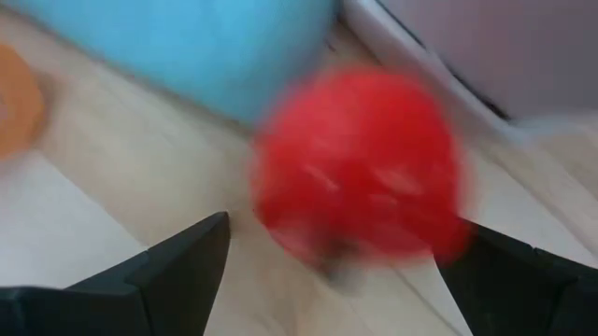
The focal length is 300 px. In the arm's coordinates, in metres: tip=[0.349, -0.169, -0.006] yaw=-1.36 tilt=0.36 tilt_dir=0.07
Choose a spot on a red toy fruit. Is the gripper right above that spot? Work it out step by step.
Red toy fruit: at (356, 172)
Spot straight below the gripper: (329, 221)
Offset right in the picture ~ 0.001 m
Offset up in the picture ~ 0.017 m
Picture right, in the arm's axes = (cos(yaw), sin(yaw)) = (cos(-1.36), sin(-1.36)) = (0.209, -0.978)
Picture up, in the arm's axes = (-sin(yaw), cos(yaw)) = (0.978, 0.209)
Move = offset right * picture right + offset up * picture up = 0.001 * (0.209, -0.978) + 0.017 * (0.978, 0.209) = (0.017, 0.003) m
New position = tip + move = (0.349, -0.169) + (0.017, 0.003) = (0.366, -0.166) m
Distance to move = sqrt(0.017**2 + 0.003**2) = 0.017 m
Lined up (within 0.02 m)? 0.017 < 0.02, so yes
